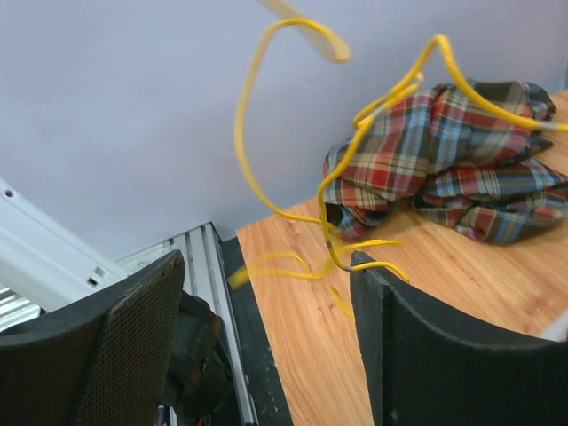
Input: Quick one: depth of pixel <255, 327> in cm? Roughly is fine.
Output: Around 50 cm.
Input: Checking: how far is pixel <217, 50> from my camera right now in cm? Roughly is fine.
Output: Close to 52 cm.
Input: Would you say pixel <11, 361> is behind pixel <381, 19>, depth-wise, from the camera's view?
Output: nope
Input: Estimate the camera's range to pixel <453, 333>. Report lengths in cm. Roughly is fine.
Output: Maybe 7 cm.
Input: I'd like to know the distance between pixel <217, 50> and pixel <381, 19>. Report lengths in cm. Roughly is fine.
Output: The distance is about 24 cm.
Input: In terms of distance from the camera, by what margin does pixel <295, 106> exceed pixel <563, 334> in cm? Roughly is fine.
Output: The gap is 28 cm.
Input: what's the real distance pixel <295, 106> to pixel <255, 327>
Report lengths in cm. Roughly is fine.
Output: It's about 34 cm.
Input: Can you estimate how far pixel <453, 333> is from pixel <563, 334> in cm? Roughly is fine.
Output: Straight line: 33 cm.
